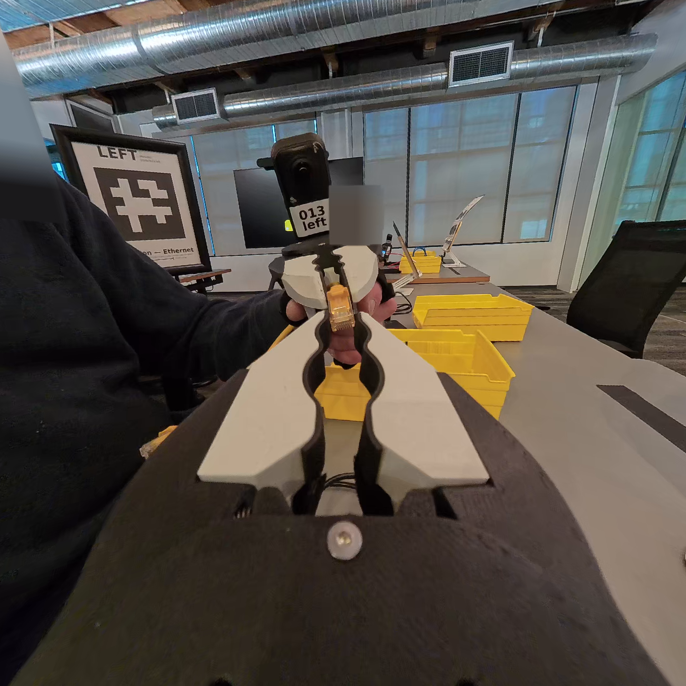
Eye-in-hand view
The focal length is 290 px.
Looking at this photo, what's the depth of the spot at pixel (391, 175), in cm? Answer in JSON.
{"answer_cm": 470.2}
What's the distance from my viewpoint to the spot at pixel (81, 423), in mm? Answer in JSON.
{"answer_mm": 276}
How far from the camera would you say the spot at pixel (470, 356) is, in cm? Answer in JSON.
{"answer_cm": 58.6}
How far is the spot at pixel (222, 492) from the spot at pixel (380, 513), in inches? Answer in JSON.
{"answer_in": 11.6}
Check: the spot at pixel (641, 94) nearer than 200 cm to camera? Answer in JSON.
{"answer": false}
